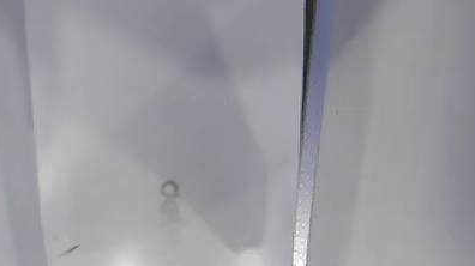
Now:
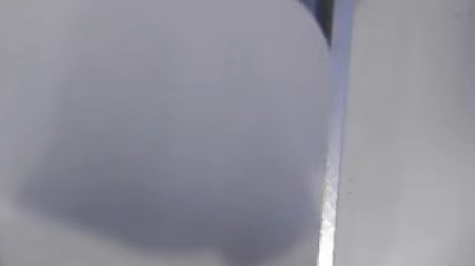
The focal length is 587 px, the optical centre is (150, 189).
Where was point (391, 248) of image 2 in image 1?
[377, 174]
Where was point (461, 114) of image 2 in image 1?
[450, 36]
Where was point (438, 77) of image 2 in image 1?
out of view
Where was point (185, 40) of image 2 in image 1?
out of view
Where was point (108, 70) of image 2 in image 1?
out of view
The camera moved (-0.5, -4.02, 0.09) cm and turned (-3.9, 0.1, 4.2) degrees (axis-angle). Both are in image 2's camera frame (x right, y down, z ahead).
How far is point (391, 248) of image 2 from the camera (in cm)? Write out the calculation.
In image 1: (377, 174)
Lens distortion: small
With the camera's turn undone = (377, 174) rotated by (3.9, -0.1, -4.2) degrees = (374, 117)
Disparity in y = 117 - 248 = -131 px
Pixels from centre = 117 - 189 = -72 px
Depth = (focal length × move down - pixels from centre × move ahead) / disparity = (587 × (-4.02) - (-72) × 0.09) / (-131) = (-2359.74 - (-6.48)) / (-131) = -2353.26 / (-131) = 18.0 cm
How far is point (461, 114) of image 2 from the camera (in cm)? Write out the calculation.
In image 1: (450, 36)
Lens distortion: small
With the camera's turn undone = (450, 36) rotated by (3.9, -0.1, -4.2) degrees = (441, -30)
Disparity in y = -30 - 114 = -144 px
Pixels from centre = -30 - 189 = -219 px
Depth = (focal length × move down - pixels from centre × move ahead) / disparity = (587 × (-4.02) - (-219) × 0.09) / (-144) = (-2359.74 - (-19.71)) / (-144) = -2340.03 / (-144) = 16.3 cm
